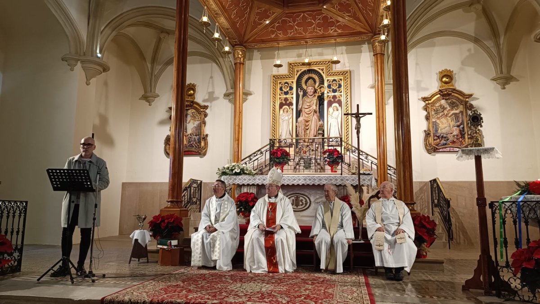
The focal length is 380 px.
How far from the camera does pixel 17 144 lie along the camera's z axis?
927cm

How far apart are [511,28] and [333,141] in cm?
575

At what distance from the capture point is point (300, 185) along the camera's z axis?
842 cm

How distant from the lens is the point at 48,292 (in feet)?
13.0

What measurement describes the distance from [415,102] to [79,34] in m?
9.13

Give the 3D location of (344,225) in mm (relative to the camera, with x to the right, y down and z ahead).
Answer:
(1114, 1104, 5680)

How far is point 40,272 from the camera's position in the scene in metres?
5.19

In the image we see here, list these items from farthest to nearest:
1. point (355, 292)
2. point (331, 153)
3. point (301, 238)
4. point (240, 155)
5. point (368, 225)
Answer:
point (240, 155) > point (331, 153) > point (301, 238) > point (368, 225) > point (355, 292)

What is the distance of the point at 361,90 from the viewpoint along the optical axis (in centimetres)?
1096

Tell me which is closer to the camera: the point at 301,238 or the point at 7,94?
the point at 301,238

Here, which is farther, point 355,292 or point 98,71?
point 98,71

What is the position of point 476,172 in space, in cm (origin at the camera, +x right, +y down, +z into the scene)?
(246, 25, 449)

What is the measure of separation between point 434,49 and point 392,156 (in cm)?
342

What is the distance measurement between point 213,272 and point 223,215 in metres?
0.96

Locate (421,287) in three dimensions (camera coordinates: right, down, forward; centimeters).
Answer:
(178, 159, 444)

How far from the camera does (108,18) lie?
9.80 m

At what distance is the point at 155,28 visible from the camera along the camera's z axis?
11648mm

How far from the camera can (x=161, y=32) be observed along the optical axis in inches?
470

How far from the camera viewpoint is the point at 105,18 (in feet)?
32.0

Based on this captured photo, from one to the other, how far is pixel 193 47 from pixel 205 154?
141 inches

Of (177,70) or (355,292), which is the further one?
(177,70)

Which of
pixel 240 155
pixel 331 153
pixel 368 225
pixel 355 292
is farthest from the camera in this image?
pixel 240 155

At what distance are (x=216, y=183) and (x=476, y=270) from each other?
3.80 m
